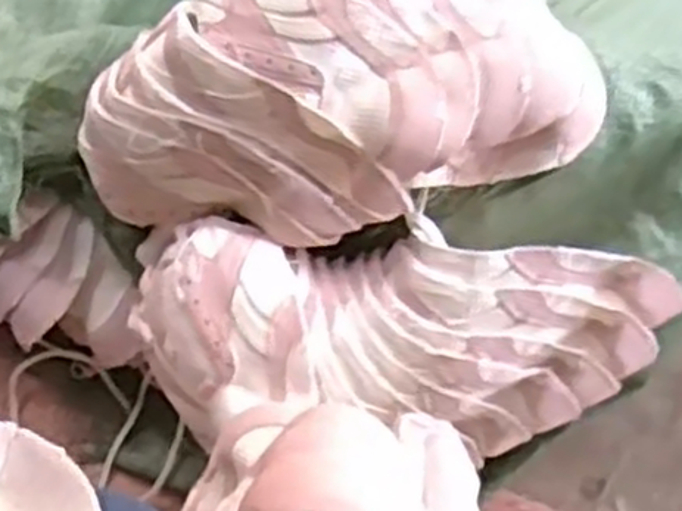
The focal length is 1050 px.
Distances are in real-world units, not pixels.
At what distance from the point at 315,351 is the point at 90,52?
1.035ft

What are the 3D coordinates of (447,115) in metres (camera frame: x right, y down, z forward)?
(0.073, -0.096, 0.718)

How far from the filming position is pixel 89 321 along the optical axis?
0.882 m

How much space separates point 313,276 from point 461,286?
0.118 metres

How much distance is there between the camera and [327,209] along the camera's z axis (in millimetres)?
769

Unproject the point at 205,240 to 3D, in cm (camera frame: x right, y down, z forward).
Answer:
(-10.1, -1.1, 78.2)

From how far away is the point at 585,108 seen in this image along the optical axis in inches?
30.98

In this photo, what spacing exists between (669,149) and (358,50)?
277 millimetres

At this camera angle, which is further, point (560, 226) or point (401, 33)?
point (560, 226)

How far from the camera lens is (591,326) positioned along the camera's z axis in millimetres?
779

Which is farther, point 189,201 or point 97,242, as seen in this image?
point 97,242

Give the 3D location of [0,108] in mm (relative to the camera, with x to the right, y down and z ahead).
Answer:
(-258, -111, 789)

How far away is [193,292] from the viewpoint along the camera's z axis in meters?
0.759

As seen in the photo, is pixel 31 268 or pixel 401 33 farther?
pixel 31 268

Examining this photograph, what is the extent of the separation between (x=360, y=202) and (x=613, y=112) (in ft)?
0.723

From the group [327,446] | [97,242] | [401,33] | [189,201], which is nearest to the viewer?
[327,446]

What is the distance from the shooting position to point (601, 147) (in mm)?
829

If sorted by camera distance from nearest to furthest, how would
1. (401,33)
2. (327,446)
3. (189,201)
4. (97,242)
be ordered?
(327,446)
(401,33)
(189,201)
(97,242)

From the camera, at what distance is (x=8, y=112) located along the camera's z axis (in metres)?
0.791

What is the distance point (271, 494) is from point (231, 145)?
339mm

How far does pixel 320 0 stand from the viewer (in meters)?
0.729

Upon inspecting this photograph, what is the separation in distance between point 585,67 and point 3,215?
459 mm

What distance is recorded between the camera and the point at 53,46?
833mm
